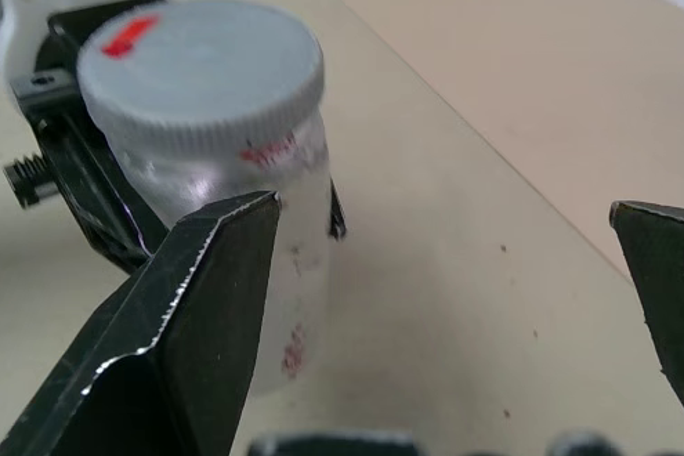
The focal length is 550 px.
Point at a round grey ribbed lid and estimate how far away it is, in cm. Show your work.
Pixel: (205, 76)
Edges: (78, 78), (322, 78)
Size in pixels = 322 − 78 = 244 px
True size ≈ 4.9 cm
Distance from the camera = focal length × true size / size in pixels = 550 × 4.9 / 244 = 11.0 cm
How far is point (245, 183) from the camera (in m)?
0.115
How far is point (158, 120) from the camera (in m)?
0.102
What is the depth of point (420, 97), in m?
0.460
